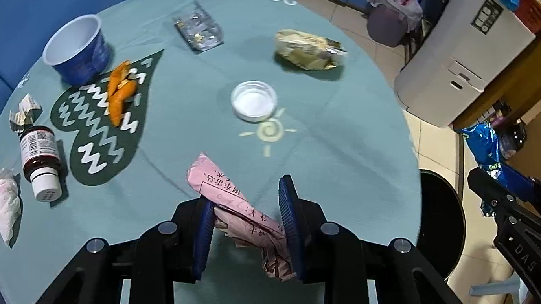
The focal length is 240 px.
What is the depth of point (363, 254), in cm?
6.2
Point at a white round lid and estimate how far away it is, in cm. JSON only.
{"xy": [253, 99], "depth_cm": 22.3}
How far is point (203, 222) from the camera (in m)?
0.084
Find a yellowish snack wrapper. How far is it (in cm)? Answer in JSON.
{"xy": [309, 52], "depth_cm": 22.4}
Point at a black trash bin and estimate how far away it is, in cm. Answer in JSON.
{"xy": [442, 226], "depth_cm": 34.6}
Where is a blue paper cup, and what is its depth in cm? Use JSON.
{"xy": [78, 52], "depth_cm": 20.0}
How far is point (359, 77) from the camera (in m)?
0.251
